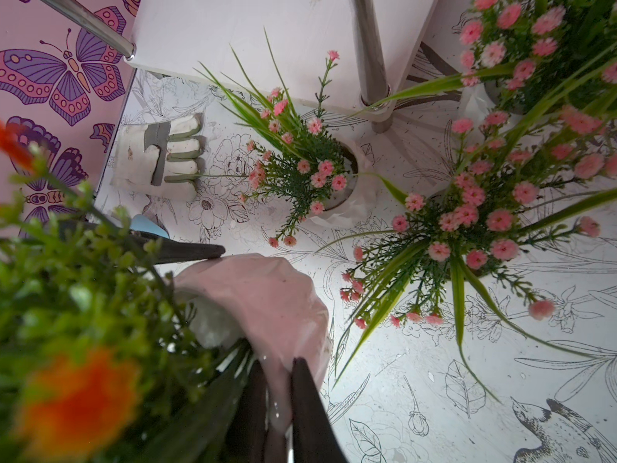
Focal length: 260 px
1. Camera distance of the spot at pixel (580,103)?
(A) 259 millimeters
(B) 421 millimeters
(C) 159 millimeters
(C)
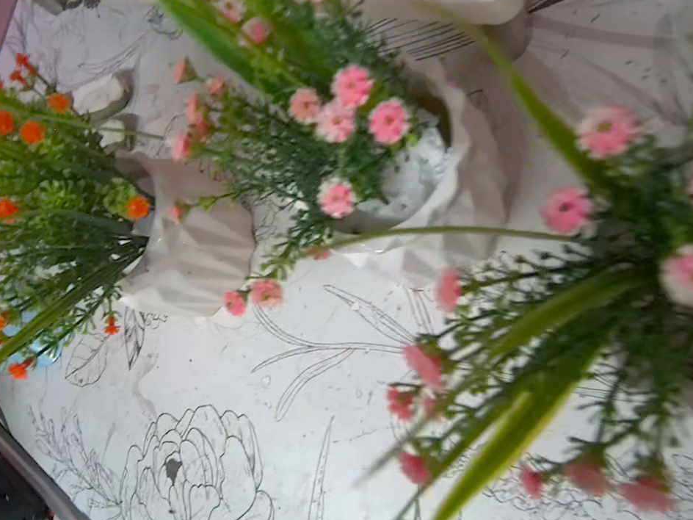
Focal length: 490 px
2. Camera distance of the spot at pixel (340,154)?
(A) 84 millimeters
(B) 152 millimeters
(B)
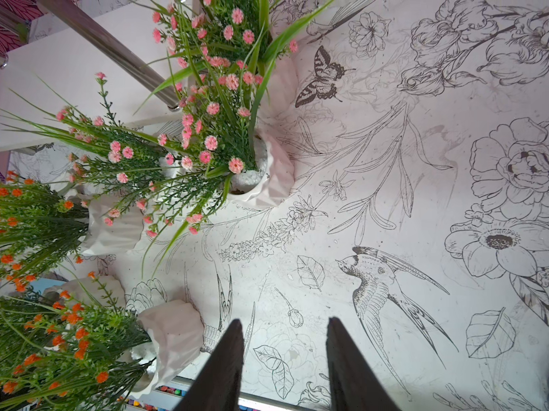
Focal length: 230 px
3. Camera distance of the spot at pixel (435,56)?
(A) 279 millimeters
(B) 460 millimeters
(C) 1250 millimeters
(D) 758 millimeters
(A)
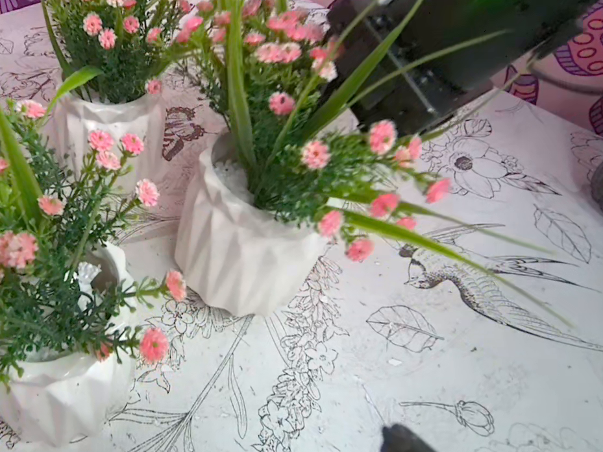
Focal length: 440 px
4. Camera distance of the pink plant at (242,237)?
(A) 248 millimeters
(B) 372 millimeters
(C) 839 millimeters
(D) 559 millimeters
(A)
